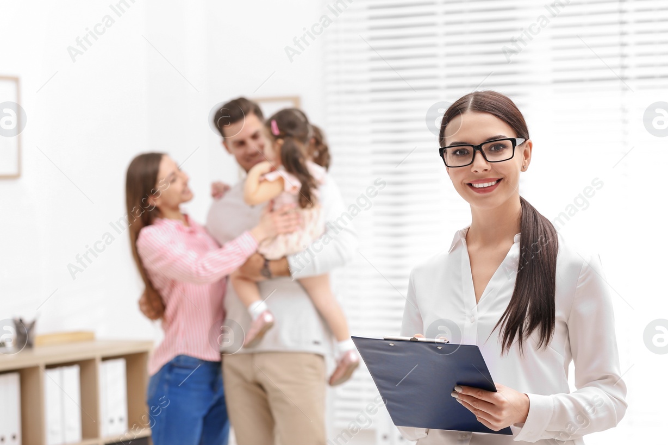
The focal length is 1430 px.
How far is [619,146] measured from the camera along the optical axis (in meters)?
6.84

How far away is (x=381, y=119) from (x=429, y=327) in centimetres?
455

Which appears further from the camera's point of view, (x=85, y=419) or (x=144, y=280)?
(x=85, y=419)

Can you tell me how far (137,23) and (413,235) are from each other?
2114mm

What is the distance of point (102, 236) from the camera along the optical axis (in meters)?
7.81

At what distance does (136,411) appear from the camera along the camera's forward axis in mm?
7192

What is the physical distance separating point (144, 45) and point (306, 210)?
299 cm

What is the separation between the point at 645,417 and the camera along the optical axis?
21.8 feet

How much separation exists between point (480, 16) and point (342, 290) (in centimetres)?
160

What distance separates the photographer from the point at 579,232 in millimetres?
6815

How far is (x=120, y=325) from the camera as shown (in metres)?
8.00

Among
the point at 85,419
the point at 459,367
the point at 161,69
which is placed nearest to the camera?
the point at 459,367

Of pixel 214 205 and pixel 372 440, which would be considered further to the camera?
pixel 372 440

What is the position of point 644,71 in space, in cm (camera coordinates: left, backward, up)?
(-147, -679, 71)

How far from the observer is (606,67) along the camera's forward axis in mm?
6889

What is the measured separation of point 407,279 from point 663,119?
1617 millimetres

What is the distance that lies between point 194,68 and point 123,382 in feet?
6.75

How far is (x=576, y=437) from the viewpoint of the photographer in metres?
2.75

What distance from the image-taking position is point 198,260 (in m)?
5.30

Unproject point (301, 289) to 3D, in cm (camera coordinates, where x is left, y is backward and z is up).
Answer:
(13, -562, -26)

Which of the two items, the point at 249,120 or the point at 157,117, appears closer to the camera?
the point at 249,120

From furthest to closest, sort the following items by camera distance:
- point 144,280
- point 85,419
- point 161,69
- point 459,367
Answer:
point 161,69 > point 85,419 > point 144,280 > point 459,367

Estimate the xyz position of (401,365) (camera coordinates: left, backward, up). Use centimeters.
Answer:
(-13, -270, -27)
